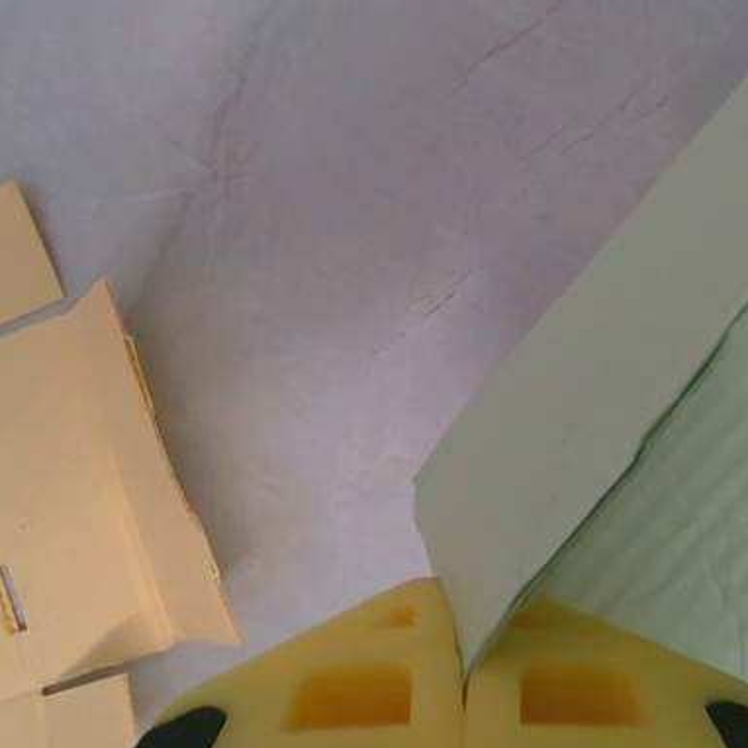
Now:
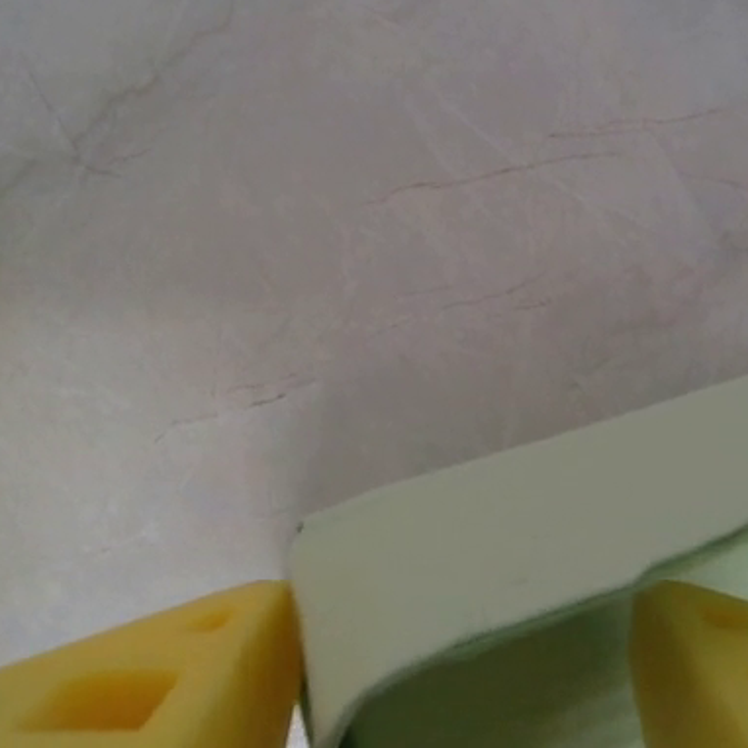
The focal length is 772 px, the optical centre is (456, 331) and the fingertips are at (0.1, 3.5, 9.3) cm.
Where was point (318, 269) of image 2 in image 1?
[435, 172]
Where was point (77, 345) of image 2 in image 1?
[277, 320]
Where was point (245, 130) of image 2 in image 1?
[325, 84]
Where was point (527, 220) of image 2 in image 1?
[609, 30]
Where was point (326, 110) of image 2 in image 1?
[381, 30]
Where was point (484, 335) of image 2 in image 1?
[613, 161]
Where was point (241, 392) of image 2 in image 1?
[417, 306]
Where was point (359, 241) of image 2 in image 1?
[459, 131]
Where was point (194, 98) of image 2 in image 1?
[276, 80]
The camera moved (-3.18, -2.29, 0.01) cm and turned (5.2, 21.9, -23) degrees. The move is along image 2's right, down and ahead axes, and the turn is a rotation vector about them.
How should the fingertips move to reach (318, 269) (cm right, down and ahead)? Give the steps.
Match in image 1: (435, 172)
Lens distortion: small
Without the rotation = (435, 172) rotated by (-5.2, -21.9, 23) degrees = (189, 178)
Parallax in x = 189 - 318 = -129 px
Pixels from centre = 189 - 456 = -267 px
Depth = (focal length * move right - pixels from centre * move ahead) / parallax = (772 * (-3.18) - (-267) * 0.01) / (-129) = (-2454.96 - (-2.67)) / (-129) = -2452.29 / (-129) = 19.0 cm
Right of the camera = (x - centre x) * depth / focal length = (318 - 456) * 19.0 / 772 = -3.4 cm
Down from the camera = (y - centre y) * depth / focal length = (269 - 331) * 19.0 / 772 = -1.5 cm
From the fingertips = (right, down, depth) - fingertips = (-3.4, -1.5, 19.0) - (0.1, 3.5, 9.3) = (-3.5, -5.0, 9.7) cm
Between the fingers? no
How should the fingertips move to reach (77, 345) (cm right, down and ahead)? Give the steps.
Match in image 1: (277, 320)
Lens distortion: small
Without the rotation = (277, 320) rotated by (-5.2, -21.9, 23) degrees = (-65, 245)
Parallax in x = -65 - 77 = -142 px
Pixels from centre = -65 - 456 = -521 px
Depth = (focal length * move right - pixels from centre * move ahead) / parallax = (772 * (-3.18) - (-521) * 0.01) / (-142) = (-2454.96 - (-5.21)) / (-142) = -2449.75 / (-142) = 17.3 cm
Right of the camera = (x - centre x) * depth / focal length = (77 - 456) * 17.3 / 772 = -8.5 cm
Down from the camera = (y - centre y) * depth / focal length = (345 - 331) * 17.3 / 772 = 0.3 cm
From the fingertips = (right, down, depth) - fingertips = (-8.5, 0.3, 17.3) - (0.1, 3.5, 9.3) = (-8.6, -3.2, 8.0) cm
Between the fingers? no
